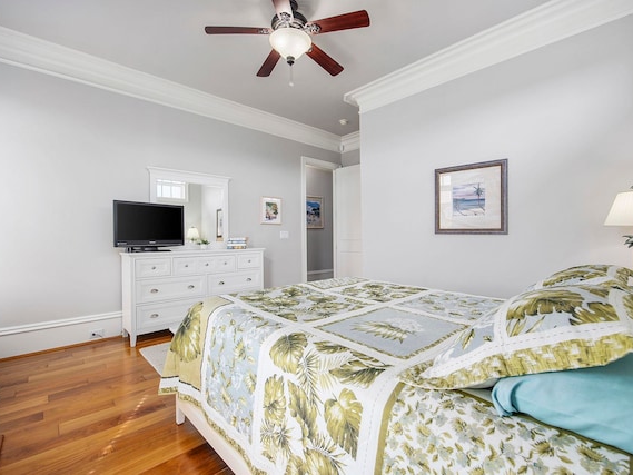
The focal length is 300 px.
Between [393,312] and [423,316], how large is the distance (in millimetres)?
148

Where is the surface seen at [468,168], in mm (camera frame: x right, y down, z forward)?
(1467, -662, 2828)

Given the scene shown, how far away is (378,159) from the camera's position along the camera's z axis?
3617 mm

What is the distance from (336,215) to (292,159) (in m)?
1.18

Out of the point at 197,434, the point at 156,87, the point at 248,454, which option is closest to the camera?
the point at 248,454

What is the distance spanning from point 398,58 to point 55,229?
12.3ft

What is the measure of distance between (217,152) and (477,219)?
3.23 metres

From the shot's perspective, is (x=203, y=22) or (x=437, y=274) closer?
(x=203, y=22)

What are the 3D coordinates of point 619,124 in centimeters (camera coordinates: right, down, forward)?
(218, -82, 210)

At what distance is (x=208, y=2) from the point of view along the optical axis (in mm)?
2269

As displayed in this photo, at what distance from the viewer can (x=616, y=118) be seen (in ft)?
6.91

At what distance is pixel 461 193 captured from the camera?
9.48ft

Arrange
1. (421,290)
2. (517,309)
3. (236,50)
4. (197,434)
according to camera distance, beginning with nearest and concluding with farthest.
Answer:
(517,309) → (197,434) → (421,290) → (236,50)

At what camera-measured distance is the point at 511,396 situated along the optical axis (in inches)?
25.8

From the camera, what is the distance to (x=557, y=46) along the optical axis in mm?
2343

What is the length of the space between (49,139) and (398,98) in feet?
11.7

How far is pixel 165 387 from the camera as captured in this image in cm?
165

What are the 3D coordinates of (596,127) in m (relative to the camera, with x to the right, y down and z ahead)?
(2.10, -0.82, 2.18)

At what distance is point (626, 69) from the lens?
2.06 m

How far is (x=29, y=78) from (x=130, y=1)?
1399 mm

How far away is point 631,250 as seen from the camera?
6.80ft

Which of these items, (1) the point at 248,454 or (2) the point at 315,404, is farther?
(1) the point at 248,454

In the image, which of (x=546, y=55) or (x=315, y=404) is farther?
(x=546, y=55)
